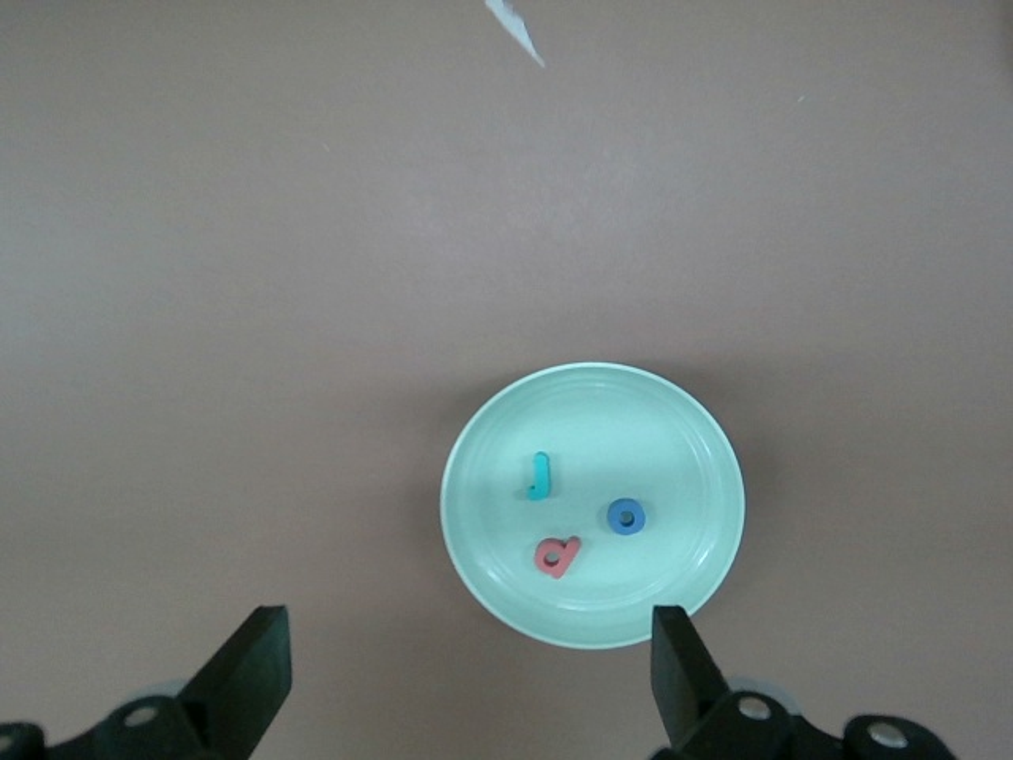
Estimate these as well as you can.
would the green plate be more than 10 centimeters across yep
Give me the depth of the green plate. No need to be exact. about 41 centimeters
